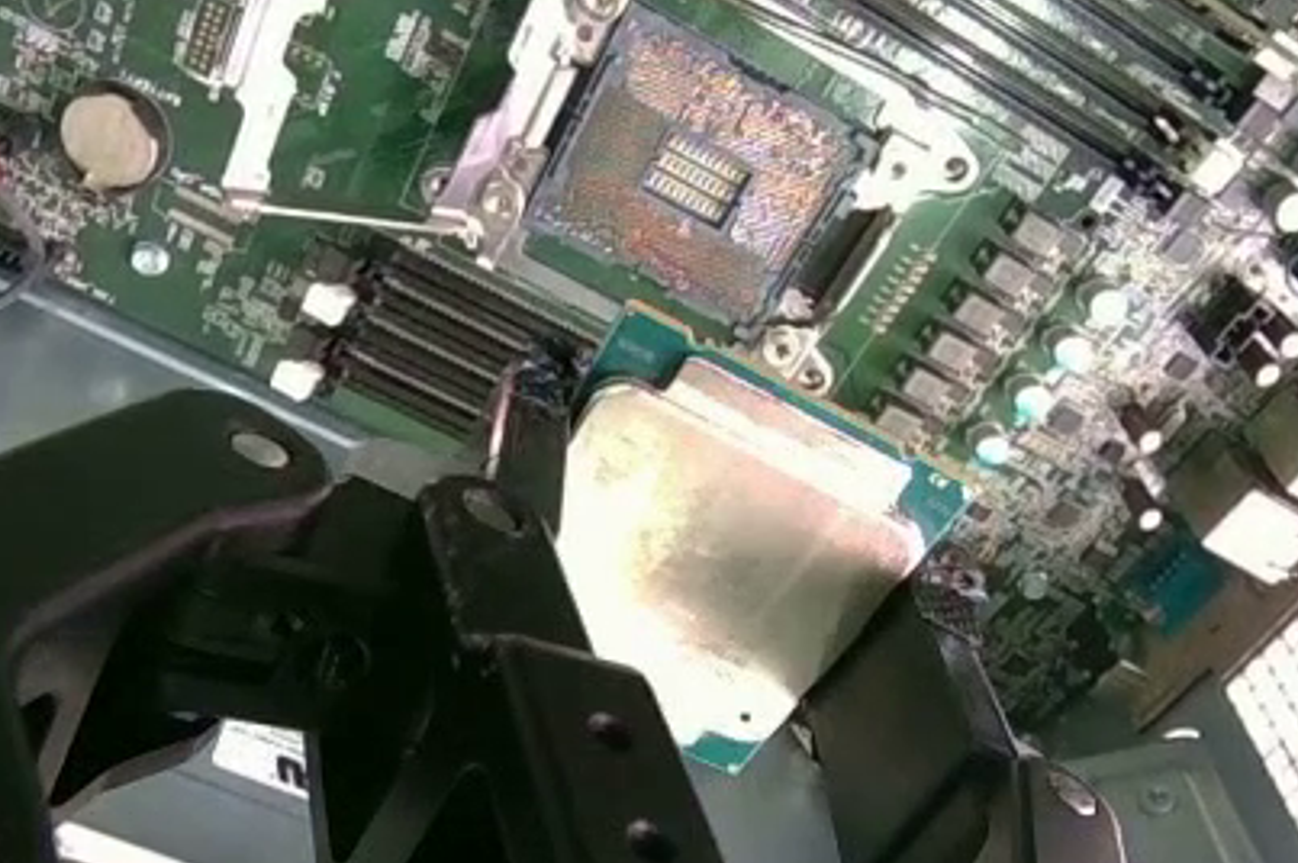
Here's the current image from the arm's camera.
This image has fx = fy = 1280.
Input: Is the chip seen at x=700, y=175 narrow enough for a 40 mm grip? Answer yes or no.
Output: No.
Input: What horizontal direction, left or right, takes the circuit board seen at x=942, y=123 to the chip in this picture?
Output: Left.
